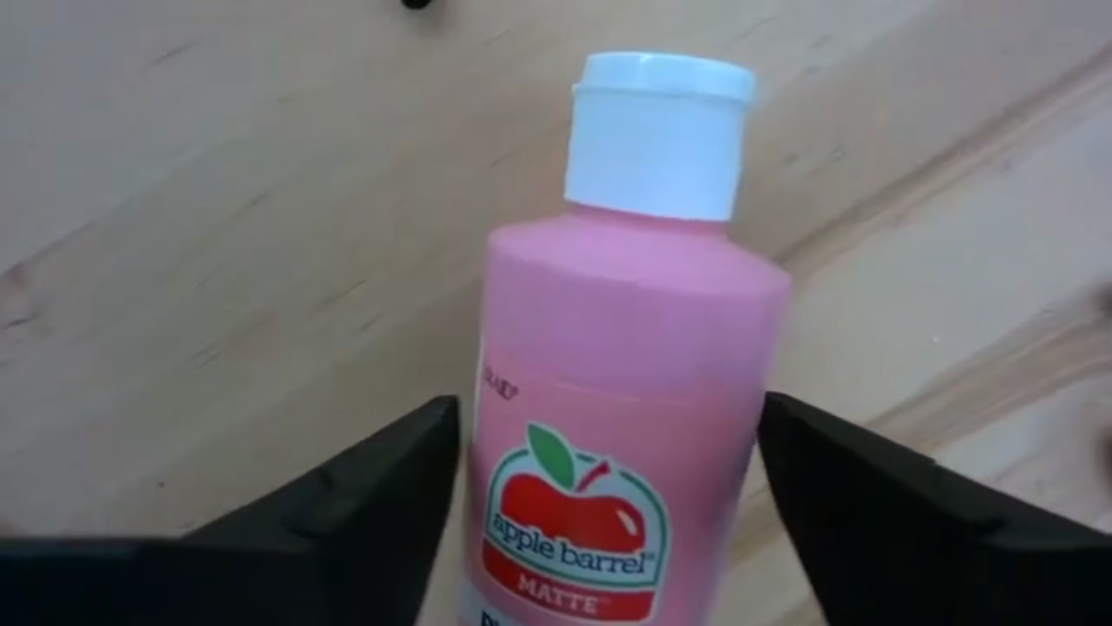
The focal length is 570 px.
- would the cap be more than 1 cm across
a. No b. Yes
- b
